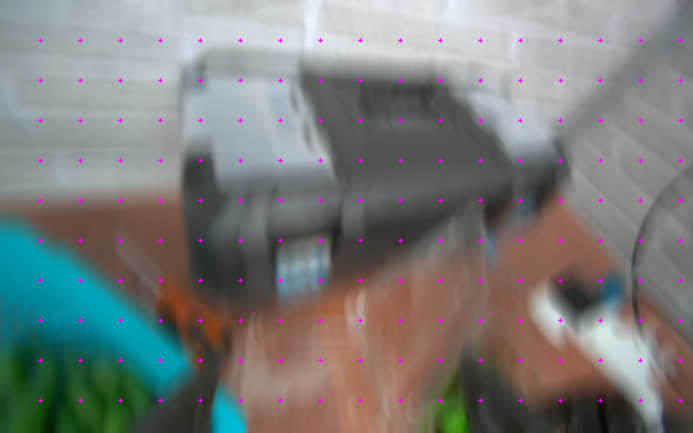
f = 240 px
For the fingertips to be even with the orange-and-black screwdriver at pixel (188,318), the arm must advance 11.6 cm.
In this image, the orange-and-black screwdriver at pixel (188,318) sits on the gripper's left.
